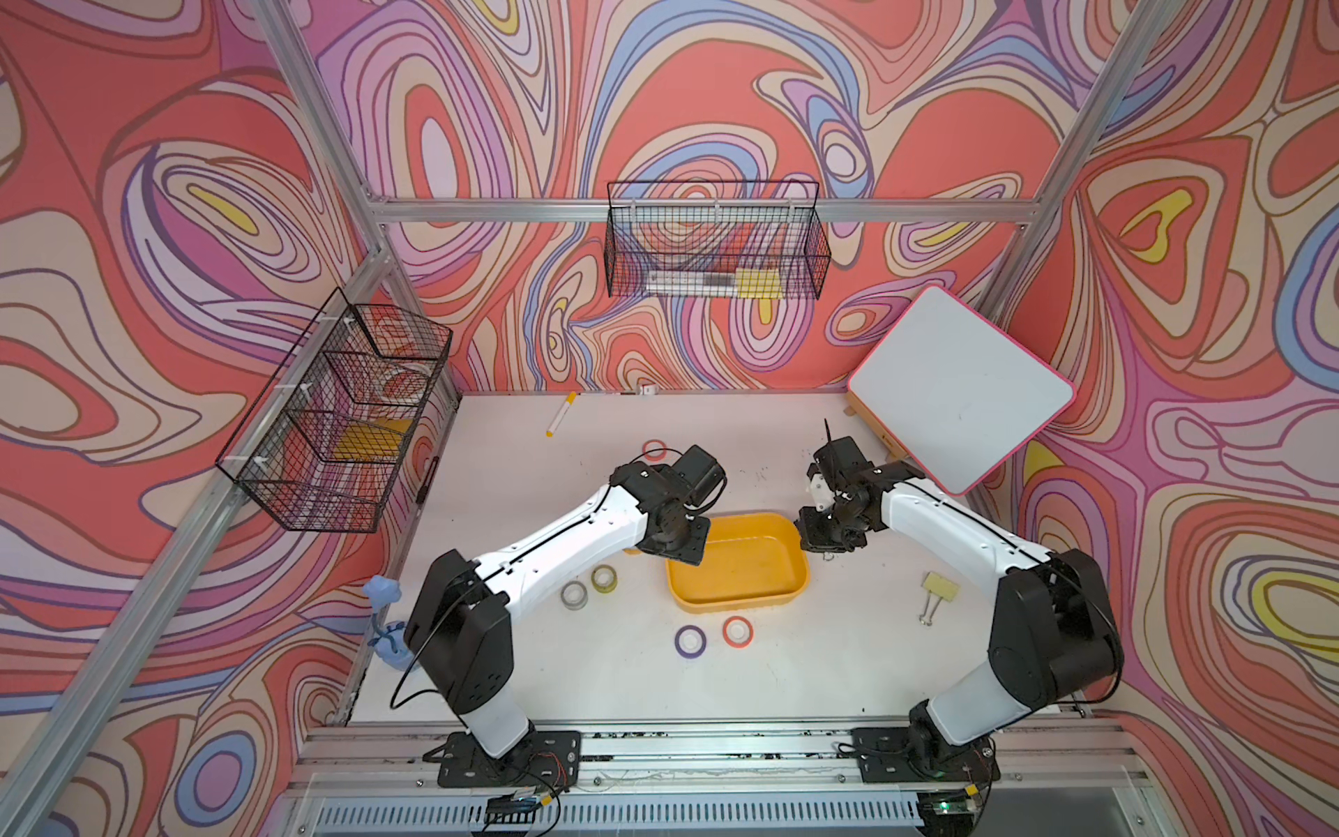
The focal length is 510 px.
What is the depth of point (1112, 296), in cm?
77.5
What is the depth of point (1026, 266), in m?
0.971
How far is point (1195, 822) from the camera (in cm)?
67.2
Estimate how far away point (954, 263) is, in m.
1.013
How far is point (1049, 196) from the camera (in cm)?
88.1
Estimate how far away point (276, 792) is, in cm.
71.2
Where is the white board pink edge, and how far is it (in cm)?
(964, 403), 97.8 cm
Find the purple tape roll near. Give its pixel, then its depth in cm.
(690, 642), 85.7 cm
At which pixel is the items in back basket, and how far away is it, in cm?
(662, 282), 83.3 cm
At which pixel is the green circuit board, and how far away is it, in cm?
(512, 808), 72.3 cm
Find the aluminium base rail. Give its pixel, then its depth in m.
(796, 776), 0.741 m
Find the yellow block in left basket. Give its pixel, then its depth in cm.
(367, 438), 72.4 cm
